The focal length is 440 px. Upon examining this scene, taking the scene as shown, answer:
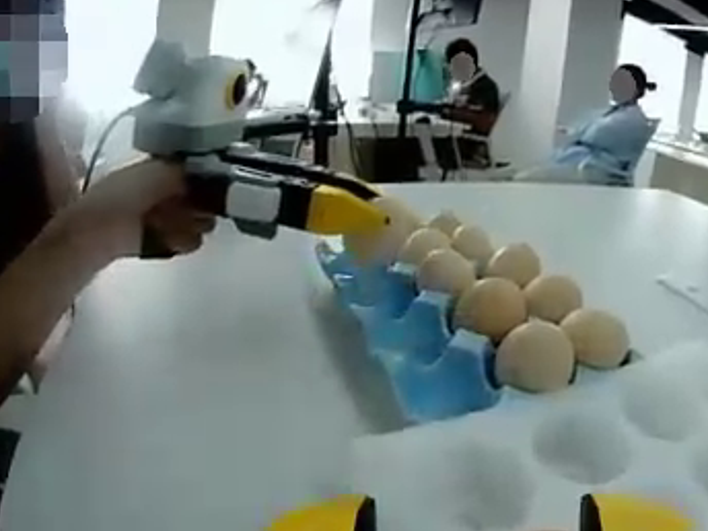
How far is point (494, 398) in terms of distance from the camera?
0.635 ft

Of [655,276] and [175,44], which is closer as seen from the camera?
[175,44]

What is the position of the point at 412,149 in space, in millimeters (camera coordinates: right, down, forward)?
(302, -642, 2324)

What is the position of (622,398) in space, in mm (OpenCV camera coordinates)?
(129, 66, 176)

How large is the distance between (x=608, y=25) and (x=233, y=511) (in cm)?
504.4

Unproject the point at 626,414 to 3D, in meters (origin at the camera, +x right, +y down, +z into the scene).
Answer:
(0.125, 0.071, 0.165)

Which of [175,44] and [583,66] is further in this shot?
[583,66]

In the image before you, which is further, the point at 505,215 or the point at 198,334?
the point at 505,215

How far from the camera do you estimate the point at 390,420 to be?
0.221 meters

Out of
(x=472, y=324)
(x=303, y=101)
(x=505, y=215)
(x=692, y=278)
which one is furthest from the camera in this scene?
(x=303, y=101)

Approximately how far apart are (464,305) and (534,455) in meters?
0.111

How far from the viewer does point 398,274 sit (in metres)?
0.304

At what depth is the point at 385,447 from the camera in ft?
0.535

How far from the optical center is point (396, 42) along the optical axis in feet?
14.126

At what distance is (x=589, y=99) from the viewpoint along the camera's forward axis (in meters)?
3.782

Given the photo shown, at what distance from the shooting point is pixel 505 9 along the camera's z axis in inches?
167.03

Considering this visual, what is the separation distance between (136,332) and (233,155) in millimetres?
154

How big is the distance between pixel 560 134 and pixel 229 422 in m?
4.338

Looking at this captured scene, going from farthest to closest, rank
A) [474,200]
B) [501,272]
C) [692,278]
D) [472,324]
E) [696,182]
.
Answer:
[696,182]
[474,200]
[692,278]
[501,272]
[472,324]

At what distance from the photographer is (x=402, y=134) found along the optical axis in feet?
6.556

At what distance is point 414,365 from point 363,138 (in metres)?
2.339

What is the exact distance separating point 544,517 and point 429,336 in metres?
0.138

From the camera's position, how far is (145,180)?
0.868 ft
